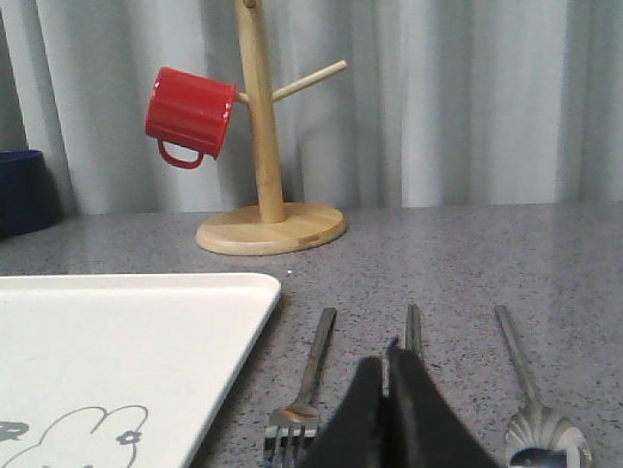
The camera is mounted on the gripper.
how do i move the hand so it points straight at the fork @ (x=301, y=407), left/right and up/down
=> 1.6 inches left, 4.2 inches down
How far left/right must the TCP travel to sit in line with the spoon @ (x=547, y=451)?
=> 2.7 inches right
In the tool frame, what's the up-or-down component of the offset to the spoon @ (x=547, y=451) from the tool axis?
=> 4.2 inches down
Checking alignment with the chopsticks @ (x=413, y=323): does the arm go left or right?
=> Right
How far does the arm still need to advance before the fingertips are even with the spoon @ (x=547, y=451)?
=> ~4.4 inches
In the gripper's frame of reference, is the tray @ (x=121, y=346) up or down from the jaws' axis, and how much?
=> 5.1 inches down
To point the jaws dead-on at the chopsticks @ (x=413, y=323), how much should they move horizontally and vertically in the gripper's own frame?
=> 0.7 inches right, 4.8 inches down
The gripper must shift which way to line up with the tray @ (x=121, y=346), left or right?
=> Left
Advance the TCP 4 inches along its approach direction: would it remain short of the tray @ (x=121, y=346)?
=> Yes
